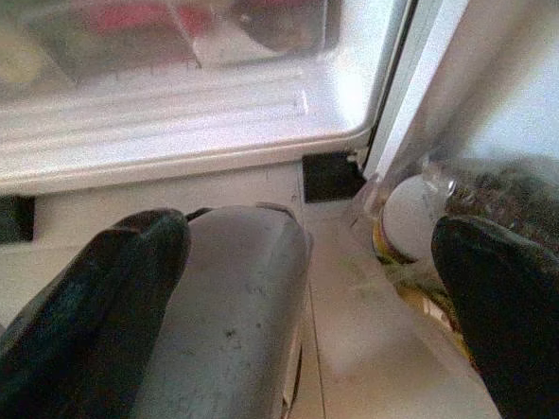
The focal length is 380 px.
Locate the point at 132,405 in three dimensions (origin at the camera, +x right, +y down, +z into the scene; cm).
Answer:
(-3.0, 4.0, 7.9)

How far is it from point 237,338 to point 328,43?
0.44m

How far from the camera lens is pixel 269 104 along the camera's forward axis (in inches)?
19.29

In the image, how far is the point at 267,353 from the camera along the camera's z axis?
0.11 m

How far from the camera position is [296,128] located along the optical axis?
0.48m

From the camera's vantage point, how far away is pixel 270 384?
108 millimetres

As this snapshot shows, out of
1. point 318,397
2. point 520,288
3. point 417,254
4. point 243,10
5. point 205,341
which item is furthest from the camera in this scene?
point 318,397

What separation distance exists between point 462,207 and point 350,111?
0.21m

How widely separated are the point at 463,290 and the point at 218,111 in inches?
17.60

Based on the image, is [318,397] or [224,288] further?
[318,397]

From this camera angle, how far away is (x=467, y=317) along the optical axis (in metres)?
0.09

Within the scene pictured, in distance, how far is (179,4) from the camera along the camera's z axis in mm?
387

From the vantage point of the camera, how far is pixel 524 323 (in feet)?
0.23

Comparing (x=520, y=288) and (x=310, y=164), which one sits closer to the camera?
(x=520, y=288)

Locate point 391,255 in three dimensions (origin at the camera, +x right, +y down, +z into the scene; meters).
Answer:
(0.102, 0.042, 0.350)

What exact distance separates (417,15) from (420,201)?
151 millimetres

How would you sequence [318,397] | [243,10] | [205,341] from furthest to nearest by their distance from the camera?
1. [318,397]
2. [243,10]
3. [205,341]

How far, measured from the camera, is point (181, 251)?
0.10 metres

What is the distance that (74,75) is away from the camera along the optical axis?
1.531ft

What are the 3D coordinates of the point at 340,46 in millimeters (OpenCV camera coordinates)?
(74, -201, 466)

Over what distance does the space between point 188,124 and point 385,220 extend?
0.28 meters

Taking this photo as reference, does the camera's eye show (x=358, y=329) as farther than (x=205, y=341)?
Yes

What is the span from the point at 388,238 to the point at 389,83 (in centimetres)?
15.1
